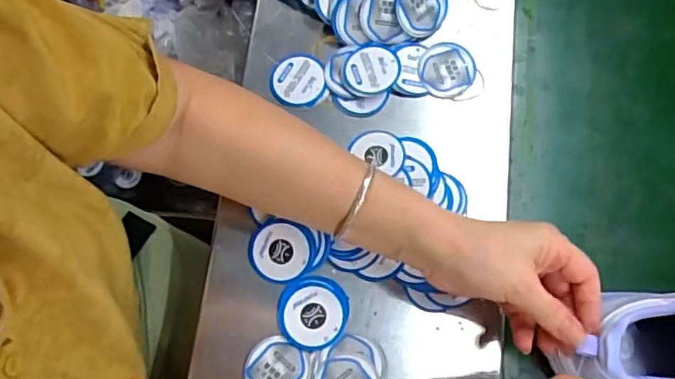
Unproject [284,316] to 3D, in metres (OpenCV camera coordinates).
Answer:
(-0.040, 0.097, 0.433)

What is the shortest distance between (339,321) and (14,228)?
237 mm

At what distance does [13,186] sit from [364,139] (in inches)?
10.30

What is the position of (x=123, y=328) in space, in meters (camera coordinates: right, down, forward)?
(-0.138, 0.090, 0.372)

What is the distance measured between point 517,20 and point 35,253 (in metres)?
0.453

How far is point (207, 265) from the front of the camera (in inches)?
25.27

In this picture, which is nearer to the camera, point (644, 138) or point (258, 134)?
point (258, 134)

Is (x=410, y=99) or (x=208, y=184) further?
(x=410, y=99)

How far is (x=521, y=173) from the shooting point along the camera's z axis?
1.647ft

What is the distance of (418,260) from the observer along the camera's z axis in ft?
1.263

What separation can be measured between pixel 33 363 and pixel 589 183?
442 millimetres

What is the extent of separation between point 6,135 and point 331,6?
29.5 cm

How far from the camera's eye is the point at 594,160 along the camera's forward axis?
1.639ft

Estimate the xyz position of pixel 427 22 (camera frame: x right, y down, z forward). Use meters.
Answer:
(0.079, -0.147, 0.497)

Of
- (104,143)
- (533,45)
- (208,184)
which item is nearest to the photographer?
(104,143)

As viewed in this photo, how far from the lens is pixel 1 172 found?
0.938 ft

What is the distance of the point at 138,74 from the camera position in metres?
0.333

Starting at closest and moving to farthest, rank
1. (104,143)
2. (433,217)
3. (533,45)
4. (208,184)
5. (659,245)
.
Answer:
(104,143)
(433,217)
(208,184)
(659,245)
(533,45)

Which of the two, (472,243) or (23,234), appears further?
(472,243)

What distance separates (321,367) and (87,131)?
0.233m

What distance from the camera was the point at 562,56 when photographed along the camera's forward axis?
1.737 ft

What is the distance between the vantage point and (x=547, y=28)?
1.755 ft

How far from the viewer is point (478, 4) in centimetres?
51.5
